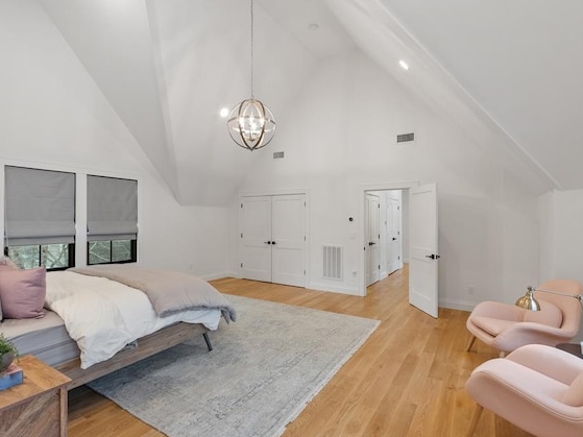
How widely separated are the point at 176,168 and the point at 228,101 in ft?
4.76

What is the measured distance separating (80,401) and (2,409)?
1.12 metres

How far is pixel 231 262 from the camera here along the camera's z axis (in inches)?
292

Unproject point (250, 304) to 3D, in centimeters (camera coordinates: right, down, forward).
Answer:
(-65, 136, 507)

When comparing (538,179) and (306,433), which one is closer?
(306,433)

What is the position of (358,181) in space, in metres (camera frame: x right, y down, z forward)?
(1.19, -0.65, 5.71)

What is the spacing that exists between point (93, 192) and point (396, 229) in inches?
270

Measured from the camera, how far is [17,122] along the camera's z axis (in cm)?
402

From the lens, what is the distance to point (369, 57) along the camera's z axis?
5425 mm

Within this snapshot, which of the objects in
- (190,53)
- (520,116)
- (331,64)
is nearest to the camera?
(520,116)

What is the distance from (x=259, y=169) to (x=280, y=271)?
2.22 meters

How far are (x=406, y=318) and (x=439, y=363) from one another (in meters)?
1.35

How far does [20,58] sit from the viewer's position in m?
4.01

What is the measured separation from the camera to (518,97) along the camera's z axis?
2.27 metres

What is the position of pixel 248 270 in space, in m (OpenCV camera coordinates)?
(-0.96, 1.17, 7.15)

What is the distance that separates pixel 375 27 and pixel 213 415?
3.53 m

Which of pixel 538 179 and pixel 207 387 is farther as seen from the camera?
pixel 538 179

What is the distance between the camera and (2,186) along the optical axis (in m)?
3.91

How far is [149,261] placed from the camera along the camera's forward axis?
574cm

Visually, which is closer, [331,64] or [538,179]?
[538,179]

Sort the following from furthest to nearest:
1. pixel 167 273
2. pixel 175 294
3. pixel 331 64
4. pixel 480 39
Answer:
pixel 331 64, pixel 167 273, pixel 175 294, pixel 480 39

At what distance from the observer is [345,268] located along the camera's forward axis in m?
5.83

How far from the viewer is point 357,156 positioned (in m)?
5.72
